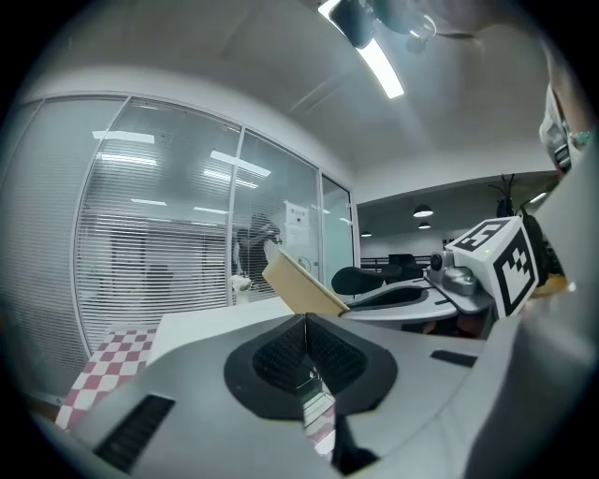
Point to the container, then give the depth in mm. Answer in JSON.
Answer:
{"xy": [299, 285], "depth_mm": 156}

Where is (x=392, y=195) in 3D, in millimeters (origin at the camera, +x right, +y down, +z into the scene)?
(1450, -722, 1934)

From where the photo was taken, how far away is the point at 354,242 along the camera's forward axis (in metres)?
2.29

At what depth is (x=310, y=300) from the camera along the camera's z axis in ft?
0.48

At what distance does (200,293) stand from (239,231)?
1.660 feet

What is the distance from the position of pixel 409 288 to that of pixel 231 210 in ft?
3.56

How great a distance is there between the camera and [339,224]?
203.3cm

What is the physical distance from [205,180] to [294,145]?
112.2cm

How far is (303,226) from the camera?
4.849ft

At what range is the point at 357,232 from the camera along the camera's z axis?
7.691ft

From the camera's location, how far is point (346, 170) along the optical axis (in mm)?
2313

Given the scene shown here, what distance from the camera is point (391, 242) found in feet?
16.30

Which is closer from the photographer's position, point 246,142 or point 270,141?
point 246,142

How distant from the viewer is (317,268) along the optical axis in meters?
1.58

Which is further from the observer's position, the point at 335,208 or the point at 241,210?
the point at 335,208

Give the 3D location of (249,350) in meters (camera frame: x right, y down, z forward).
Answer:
(-0.026, 0.056, 0.059)

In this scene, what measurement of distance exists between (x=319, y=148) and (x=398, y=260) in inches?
72.05

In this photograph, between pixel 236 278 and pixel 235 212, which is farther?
pixel 235 212
